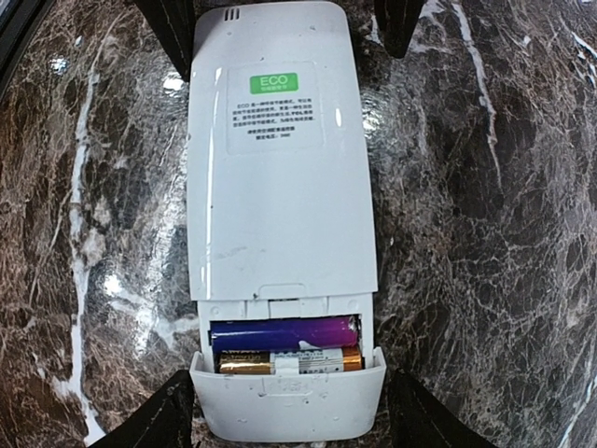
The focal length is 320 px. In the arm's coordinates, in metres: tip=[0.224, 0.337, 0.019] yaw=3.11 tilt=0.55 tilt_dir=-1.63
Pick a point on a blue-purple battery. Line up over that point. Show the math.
Blue-purple battery: at (324, 331)
Spot straight below the gripper: (291, 387)
Offset right in the image ≈ 0.009 m
Offset up in the image ≈ 0.021 m
Image right, in the arm's axes = (cos(yaw), sin(yaw)) = (cos(3.11), sin(3.11)) = (-1.000, 0.032)
Image up, in the arm's axes = (-sin(yaw), cos(yaw)) = (-0.032, -1.000)
Move = offset right × image right + offset up × image up = 0.009 × (-1.000, 0.032) + 0.021 × (-0.032, -1.000) = (-0.010, -0.021) m
New position = tip + move = (0.224, 0.337) + (-0.010, -0.021) = (0.214, 0.316) m
Length of the move = √((-0.010)² + (-0.021)²) = 0.023 m
Already lined up (within 0.02 m)? 0.023 ≥ 0.02, so no
